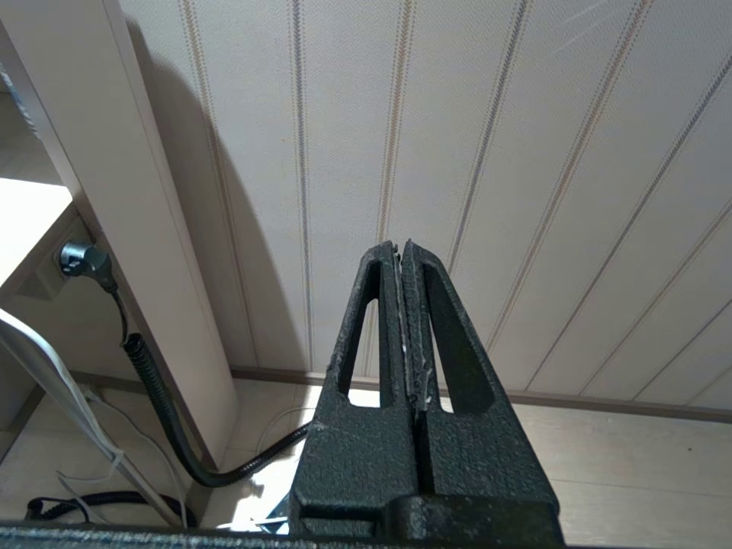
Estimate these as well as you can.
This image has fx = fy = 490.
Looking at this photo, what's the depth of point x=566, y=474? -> 141.4 centimetres
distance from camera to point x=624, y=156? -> 77.8 centimetres
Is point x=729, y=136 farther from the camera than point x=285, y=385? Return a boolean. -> false
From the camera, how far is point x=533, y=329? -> 111.4 centimetres
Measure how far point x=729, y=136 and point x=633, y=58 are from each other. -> 22.3 centimetres
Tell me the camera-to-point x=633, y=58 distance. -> 66.2 centimetres
